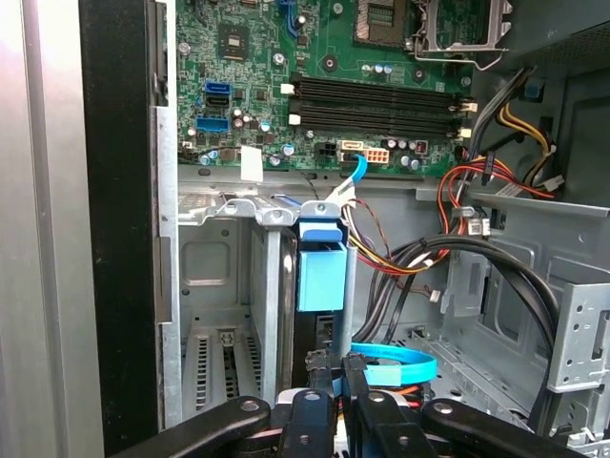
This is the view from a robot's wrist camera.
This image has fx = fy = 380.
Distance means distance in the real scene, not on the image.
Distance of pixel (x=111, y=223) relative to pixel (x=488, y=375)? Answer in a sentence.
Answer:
From pixel (x=488, y=375) to pixel (x=111, y=223) it is 0.297 m.
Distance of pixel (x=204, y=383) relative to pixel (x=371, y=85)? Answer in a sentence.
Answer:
From pixel (x=371, y=85) to pixel (x=204, y=383) it is 0.250 m.
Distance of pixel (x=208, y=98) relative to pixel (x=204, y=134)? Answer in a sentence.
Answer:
From pixel (x=204, y=134) to pixel (x=208, y=98) it is 0.025 m.
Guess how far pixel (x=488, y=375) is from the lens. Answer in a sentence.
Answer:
Seen from the camera, pixel (x=488, y=375) lies at a depth of 0.299 m.
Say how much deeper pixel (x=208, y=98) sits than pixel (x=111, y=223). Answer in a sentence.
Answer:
The front-to-back separation from pixel (x=111, y=223) back to pixel (x=208, y=98) is 0.147 m.
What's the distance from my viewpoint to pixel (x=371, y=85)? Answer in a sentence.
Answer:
Pixel (x=371, y=85) sits 0.298 m from the camera.
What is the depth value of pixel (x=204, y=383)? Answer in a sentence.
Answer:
Pixel (x=204, y=383) has a depth from the camera of 0.242 m.
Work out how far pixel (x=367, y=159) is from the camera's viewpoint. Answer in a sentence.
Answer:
Seen from the camera, pixel (x=367, y=159) lies at a depth of 0.302 m.
